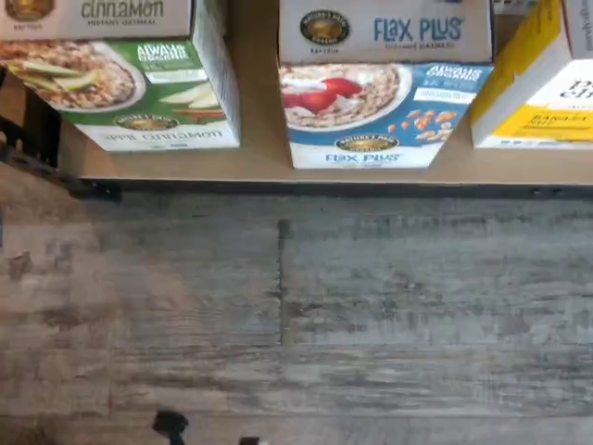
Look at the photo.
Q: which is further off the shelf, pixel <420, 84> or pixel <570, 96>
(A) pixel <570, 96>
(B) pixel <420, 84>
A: B
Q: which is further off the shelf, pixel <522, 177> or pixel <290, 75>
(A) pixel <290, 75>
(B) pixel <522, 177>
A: A
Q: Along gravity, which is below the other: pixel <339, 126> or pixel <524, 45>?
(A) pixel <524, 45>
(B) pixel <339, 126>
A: B
